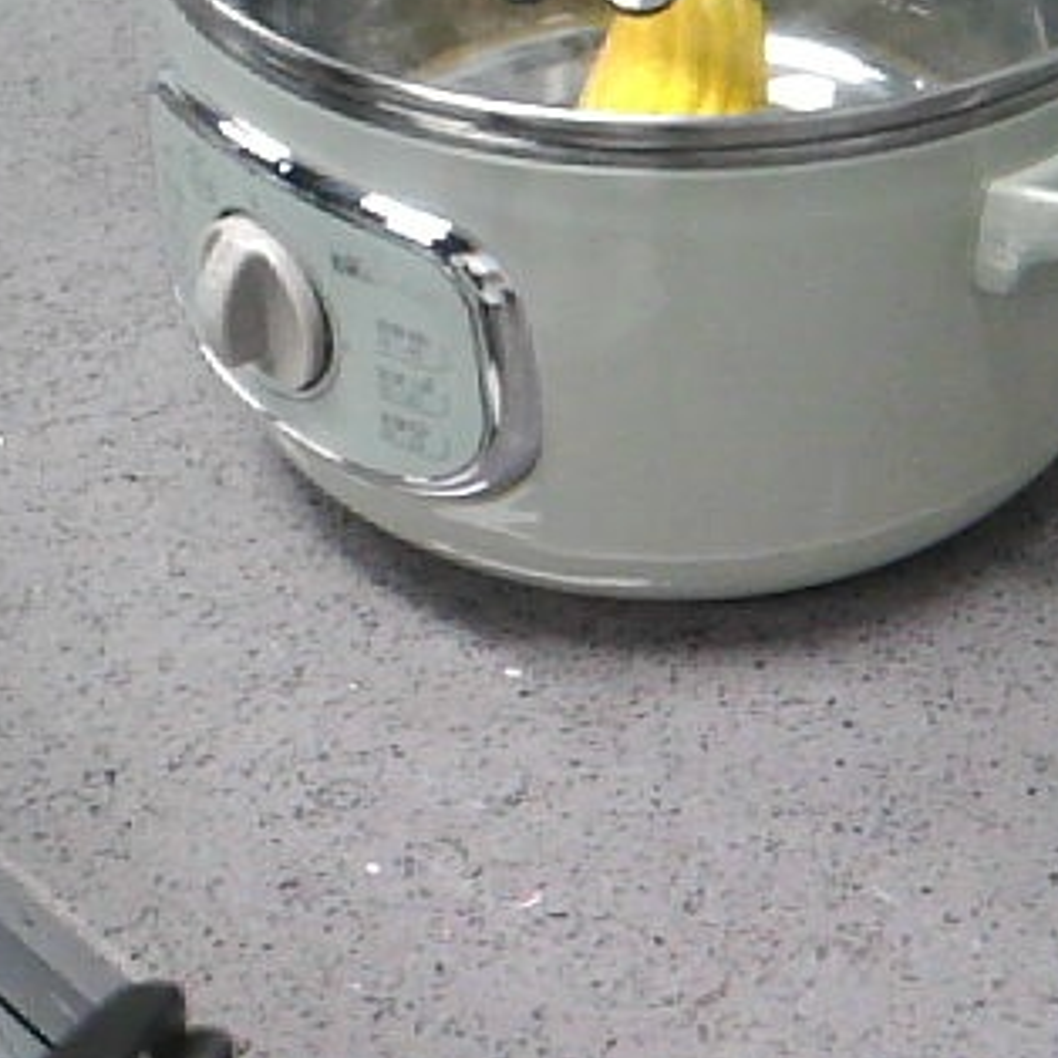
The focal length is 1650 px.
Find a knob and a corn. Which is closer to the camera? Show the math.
Knob: pixel (254, 301), depth ≈ 35.3 cm
Corn: pixel (689, 58), depth ≈ 41.5 cm
Compare the depths: 35.3 < 41.5
Answer: knob
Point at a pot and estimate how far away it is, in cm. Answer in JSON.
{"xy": [628, 352], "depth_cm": 33.1}
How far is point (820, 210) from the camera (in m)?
0.312
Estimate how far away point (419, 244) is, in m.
0.320
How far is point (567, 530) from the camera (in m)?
0.369
